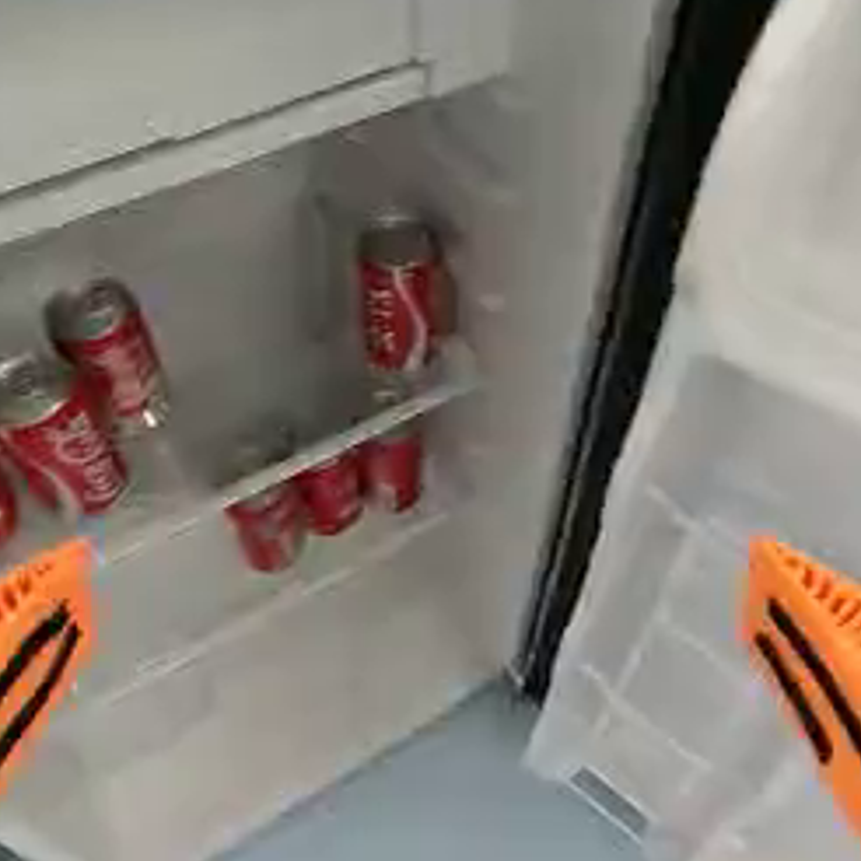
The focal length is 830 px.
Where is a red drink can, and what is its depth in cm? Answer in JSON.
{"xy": [47, 425], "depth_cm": 46.3}
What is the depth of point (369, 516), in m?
0.724
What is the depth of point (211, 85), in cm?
35.0
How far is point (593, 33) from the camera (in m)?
0.366
